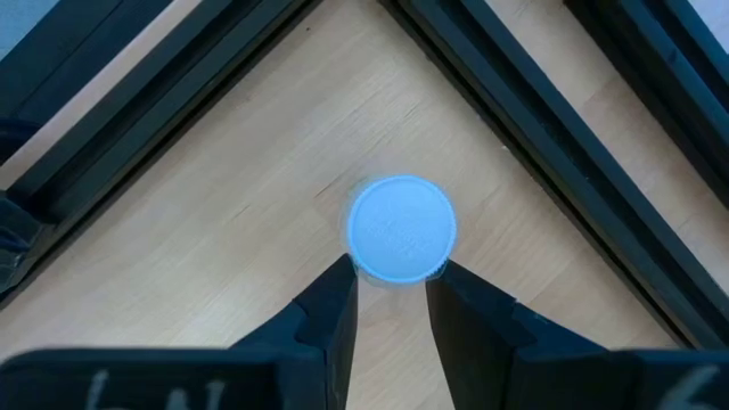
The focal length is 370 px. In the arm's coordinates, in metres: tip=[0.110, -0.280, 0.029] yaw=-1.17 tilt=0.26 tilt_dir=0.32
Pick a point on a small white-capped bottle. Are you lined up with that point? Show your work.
Small white-capped bottle: pixel (399, 229)
Where the gripper would land: (389, 241)
Offset right in the image ~ -0.003 m
Offset up in the image ~ 0.015 m
Image right, in the arm's axes = (cos(yaw), sin(yaw)) = (cos(-1.17), sin(-1.17)) = (0.390, -0.921)
Image up, in the arm's axes = (-sin(yaw), cos(yaw)) = (0.921, 0.390)
Move = offset right * image right + offset up * image up = -0.003 * (0.390, -0.921) + 0.015 * (0.921, 0.390) = (0.013, 0.009) m
Target = tip + move = (0.110, -0.280) + (0.013, 0.009) = (0.123, -0.271) m
Distance to move = sqrt(0.013**2 + 0.009**2) = 0.016 m
Lined up (within 0.02 m)? 0.016 < 0.02, so yes
